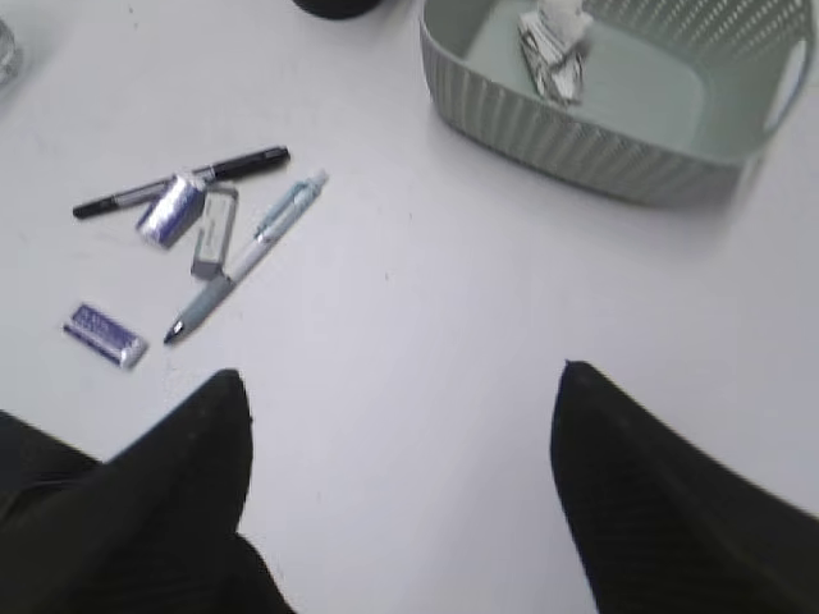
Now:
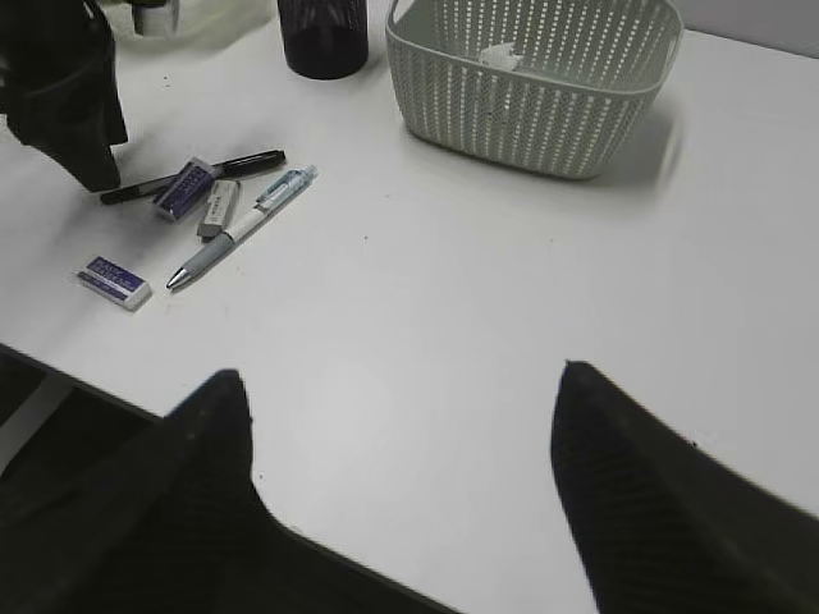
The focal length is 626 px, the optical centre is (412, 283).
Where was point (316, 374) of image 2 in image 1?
[331, 463]
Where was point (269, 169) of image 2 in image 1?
[271, 168]
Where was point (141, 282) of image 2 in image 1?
[134, 338]
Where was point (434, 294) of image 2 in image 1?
[460, 364]
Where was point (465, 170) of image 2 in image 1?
[505, 178]
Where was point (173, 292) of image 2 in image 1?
[171, 347]
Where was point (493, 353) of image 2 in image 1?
[519, 445]
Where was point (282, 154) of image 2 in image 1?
[285, 151]
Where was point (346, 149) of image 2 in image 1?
[362, 137]
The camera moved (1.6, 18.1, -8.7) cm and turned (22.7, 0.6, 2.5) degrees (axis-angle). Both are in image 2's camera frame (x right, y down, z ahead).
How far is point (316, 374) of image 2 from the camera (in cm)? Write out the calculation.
Same point in image 1: (331, 463)
Lens distortion: small
With the camera's turn undone = (331, 463) rotated by (-22.7, -0.6, -2.5) degrees = (321, 791)
Disparity in y = 791 - 374 = 417 px
Pixels from centre = 791 - 283 = 508 px
Depth = (focal length * move down - pixels from centre * move ahead) / disparity = (626 * 18.1 - 508 * (-8.7)) / 417 = (11330.6 - (-4419.6)) / 417 = 15750.2 / 417 = 37.8 cm
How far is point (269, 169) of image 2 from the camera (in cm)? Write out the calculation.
Same point in image 1: (271, 168)
Lens distortion: small
With the camera's turn undone = (271, 168) rotated by (-22.7, -0.6, -2.5) degrees = (263, 426)
Disparity in y = 426 - 169 = 257 px
Pixels from centre = 426 - 283 = 143 px
Depth = (focal length * move down - pixels from centre * move ahead) / disparity = (626 * 18.1 - 143 * (-8.7)) / 257 = (11330.6 - (-1244.1)) / 257 = 12574.7 / 257 = 48.9 cm
